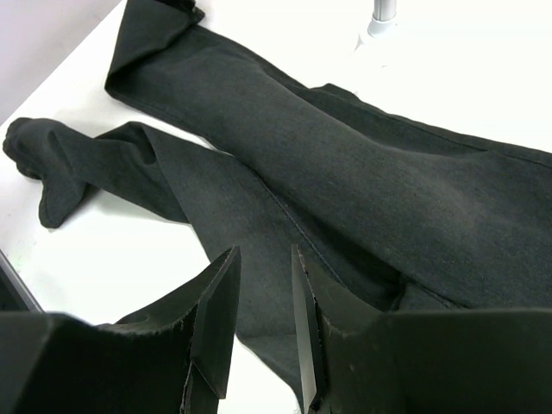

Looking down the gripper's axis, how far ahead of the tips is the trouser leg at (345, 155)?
Around 0.135 metres forward.
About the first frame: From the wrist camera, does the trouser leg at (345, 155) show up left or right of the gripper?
My answer: right.
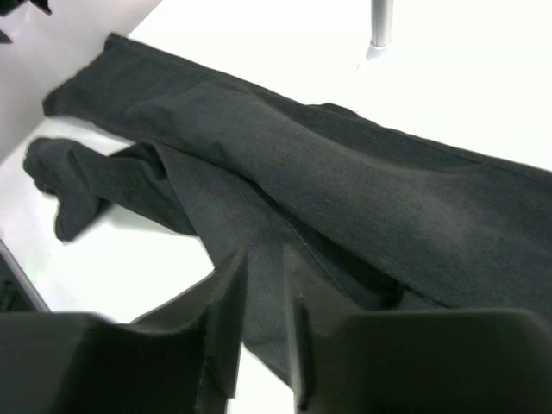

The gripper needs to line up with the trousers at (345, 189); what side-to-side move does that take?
Best guess: 0.065 metres right.
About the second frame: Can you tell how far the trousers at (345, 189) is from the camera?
0.300 metres or so.
